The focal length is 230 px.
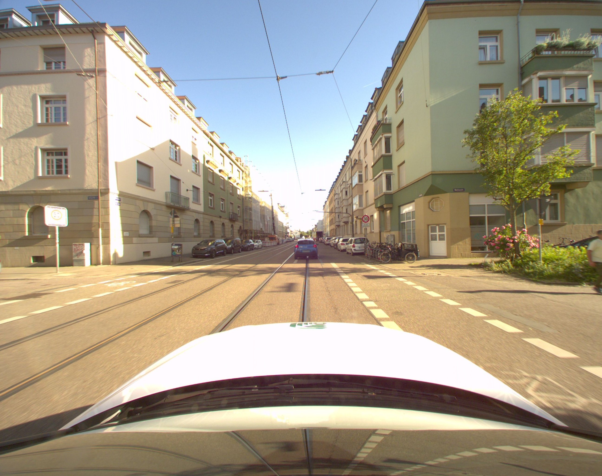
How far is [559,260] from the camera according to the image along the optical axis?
26.8 feet

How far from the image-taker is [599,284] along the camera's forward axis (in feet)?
19.5

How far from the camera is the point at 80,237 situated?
46.1ft

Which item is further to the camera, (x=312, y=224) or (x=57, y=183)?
(x=312, y=224)

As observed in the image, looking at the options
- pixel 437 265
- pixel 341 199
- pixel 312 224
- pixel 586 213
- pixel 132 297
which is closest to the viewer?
pixel 132 297

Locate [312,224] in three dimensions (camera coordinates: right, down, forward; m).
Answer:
(2.29, -3.92, 75.88)

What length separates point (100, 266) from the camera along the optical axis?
13573mm

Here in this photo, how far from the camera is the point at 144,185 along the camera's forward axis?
17.3 metres

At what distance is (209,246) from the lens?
65.2 ft

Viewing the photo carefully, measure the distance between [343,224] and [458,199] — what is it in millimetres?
35569

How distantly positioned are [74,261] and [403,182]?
23.3 m

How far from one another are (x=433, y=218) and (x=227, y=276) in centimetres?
1278

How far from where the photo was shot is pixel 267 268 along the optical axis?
37.0ft

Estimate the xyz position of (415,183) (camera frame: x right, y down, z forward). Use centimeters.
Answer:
(776, -365, 1580)

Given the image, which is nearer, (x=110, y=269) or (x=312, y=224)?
(x=110, y=269)

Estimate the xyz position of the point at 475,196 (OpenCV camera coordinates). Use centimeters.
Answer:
(1045, -246, 1384)

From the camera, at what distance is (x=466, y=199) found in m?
13.7

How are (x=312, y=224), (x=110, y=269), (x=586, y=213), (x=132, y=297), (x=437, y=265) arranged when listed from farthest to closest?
(x=312, y=224)
(x=586, y=213)
(x=110, y=269)
(x=437, y=265)
(x=132, y=297)

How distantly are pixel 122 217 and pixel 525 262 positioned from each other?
873 inches

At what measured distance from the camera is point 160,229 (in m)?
18.7

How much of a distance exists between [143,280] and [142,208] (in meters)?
10.6

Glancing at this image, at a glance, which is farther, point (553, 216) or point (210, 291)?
point (553, 216)

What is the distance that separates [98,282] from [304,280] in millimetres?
7895
